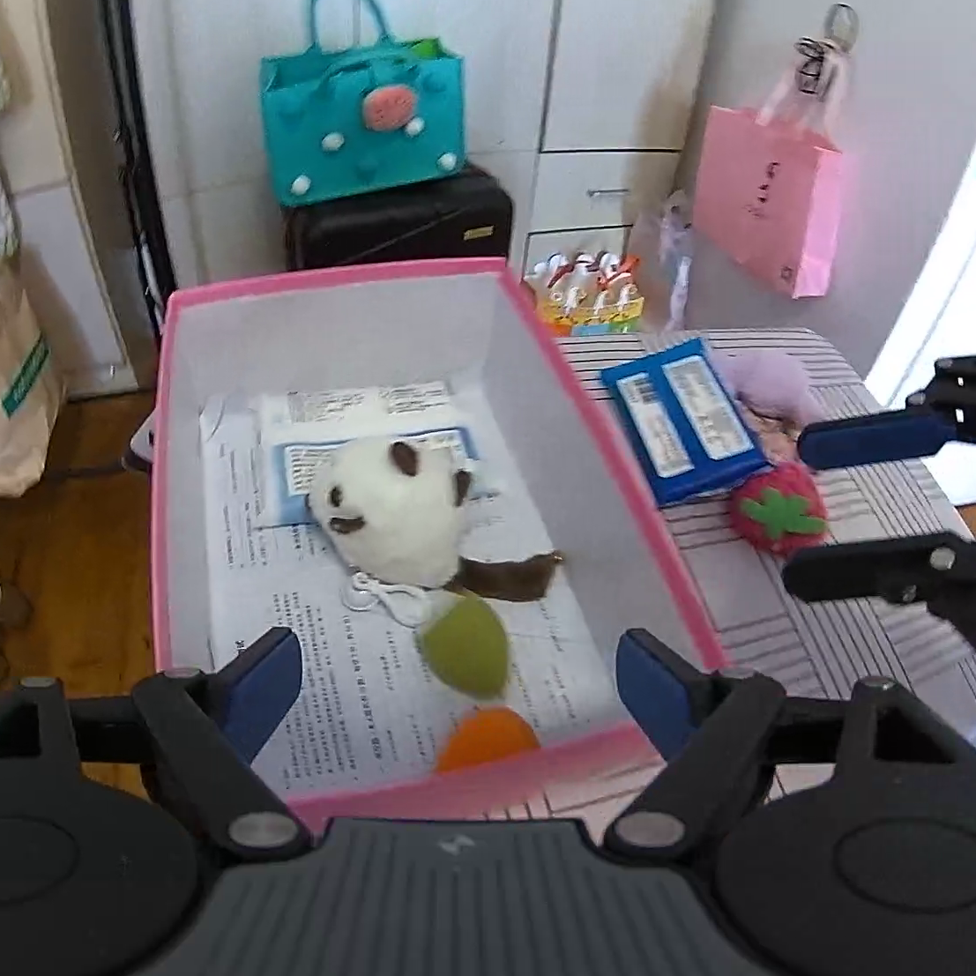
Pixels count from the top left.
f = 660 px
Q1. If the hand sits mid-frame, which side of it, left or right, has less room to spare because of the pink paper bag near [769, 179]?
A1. right

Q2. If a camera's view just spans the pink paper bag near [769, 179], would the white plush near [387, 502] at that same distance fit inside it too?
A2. yes

